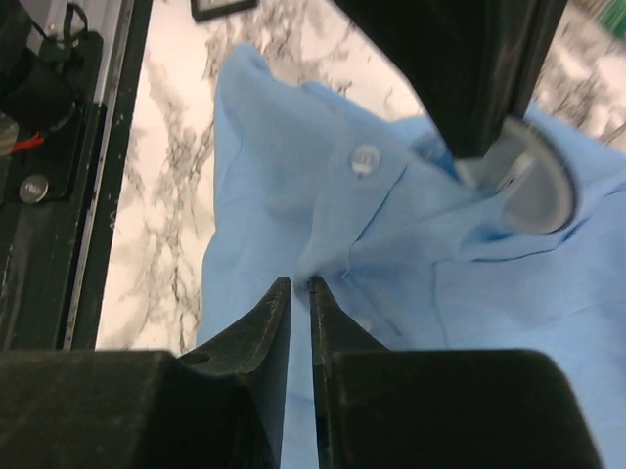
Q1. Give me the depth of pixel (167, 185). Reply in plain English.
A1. It's 0.358 m away.

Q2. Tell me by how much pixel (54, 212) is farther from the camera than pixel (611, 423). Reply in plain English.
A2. It's 0.134 m deeper.

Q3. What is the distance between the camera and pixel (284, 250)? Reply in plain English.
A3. Roughly 0.275 m.

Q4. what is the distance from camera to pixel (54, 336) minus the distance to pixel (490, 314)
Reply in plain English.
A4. 0.090 m, approximately.

